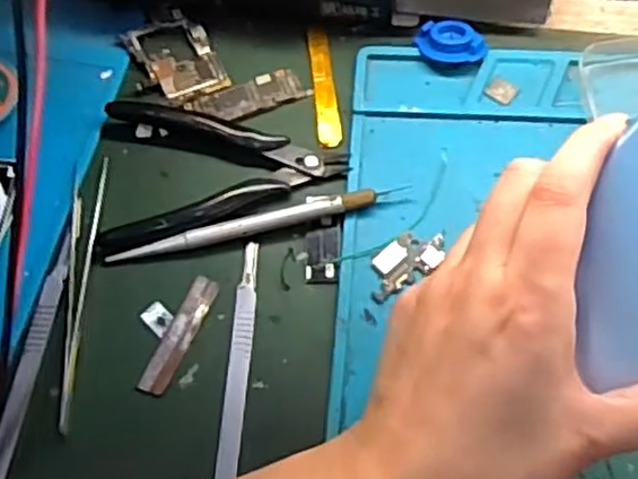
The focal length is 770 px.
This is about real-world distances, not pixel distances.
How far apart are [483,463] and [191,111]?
24.1 centimetres

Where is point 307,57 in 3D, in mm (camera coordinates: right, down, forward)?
(-6, -98, 416)

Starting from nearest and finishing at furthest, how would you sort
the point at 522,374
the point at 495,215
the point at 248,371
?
the point at 522,374 < the point at 495,215 < the point at 248,371

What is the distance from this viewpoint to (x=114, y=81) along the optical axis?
0.42 m

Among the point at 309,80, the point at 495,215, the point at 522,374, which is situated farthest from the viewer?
the point at 309,80

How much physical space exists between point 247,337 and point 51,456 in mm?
98

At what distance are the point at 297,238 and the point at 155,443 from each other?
4.45 inches

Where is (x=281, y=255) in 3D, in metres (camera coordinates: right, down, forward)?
(-0.017, 0.008, 0.369)

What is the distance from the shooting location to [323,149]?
0.39m

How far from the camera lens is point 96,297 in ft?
1.20

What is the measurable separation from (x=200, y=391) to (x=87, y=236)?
9.7cm

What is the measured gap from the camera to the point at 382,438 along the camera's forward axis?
267mm

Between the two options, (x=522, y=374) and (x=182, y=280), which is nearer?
(x=522, y=374)

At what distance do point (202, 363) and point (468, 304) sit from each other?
5.55 inches

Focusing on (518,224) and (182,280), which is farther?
(182,280)

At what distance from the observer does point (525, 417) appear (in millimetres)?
248

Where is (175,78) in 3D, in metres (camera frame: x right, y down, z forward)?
(-0.075, -0.085, 0.412)

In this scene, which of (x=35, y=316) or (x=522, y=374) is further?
(x=35, y=316)

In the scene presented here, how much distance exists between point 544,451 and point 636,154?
4.27 inches

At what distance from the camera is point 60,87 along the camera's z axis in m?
0.41

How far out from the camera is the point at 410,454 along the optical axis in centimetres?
25.7

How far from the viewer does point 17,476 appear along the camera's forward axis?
336 mm

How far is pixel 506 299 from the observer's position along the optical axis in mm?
254
